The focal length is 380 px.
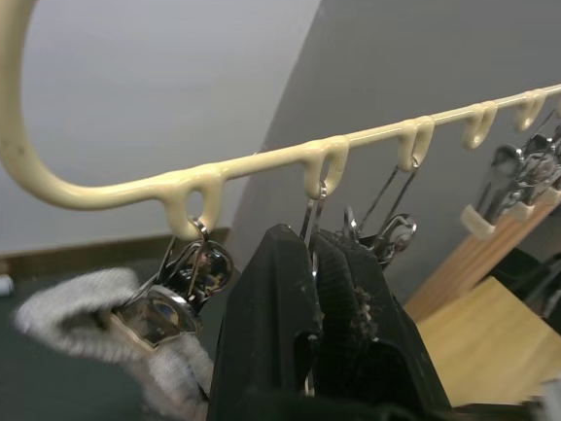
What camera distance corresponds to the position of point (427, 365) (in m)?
0.063

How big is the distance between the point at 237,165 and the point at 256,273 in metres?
0.032

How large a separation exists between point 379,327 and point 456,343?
36.9 centimetres

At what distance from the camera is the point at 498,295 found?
447 millimetres

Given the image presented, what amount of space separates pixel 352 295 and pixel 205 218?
0.147 ft

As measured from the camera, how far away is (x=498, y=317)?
1.364 feet

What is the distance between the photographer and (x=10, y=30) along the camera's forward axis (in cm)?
6.6

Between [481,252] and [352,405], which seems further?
[481,252]

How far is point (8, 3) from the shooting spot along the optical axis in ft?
0.212

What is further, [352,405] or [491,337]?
[491,337]

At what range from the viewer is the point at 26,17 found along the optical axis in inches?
2.70

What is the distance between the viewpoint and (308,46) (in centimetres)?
91.2

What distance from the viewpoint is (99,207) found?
8.5 centimetres

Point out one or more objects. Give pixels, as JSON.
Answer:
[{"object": "metal clip", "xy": [314, 263]}]

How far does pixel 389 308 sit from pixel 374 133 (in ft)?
0.220

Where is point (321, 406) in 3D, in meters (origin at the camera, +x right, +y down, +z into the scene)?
(0.005, 0.026, 0.049)

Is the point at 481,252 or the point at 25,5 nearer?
the point at 25,5

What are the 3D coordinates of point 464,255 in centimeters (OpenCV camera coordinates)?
(24.9, 6.1, 51.7)
